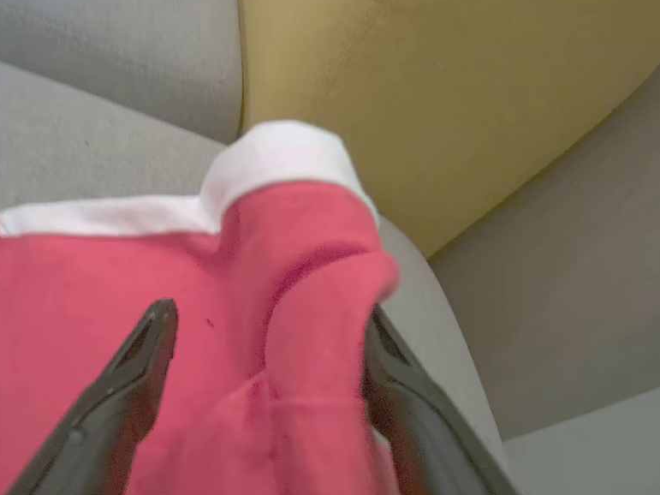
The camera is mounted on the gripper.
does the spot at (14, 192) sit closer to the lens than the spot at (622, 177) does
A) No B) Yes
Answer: B
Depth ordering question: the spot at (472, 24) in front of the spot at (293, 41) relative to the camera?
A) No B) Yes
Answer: B
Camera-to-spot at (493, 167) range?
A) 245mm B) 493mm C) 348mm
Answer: B
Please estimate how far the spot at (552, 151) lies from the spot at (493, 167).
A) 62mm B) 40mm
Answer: A
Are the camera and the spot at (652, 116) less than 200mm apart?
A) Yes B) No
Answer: B
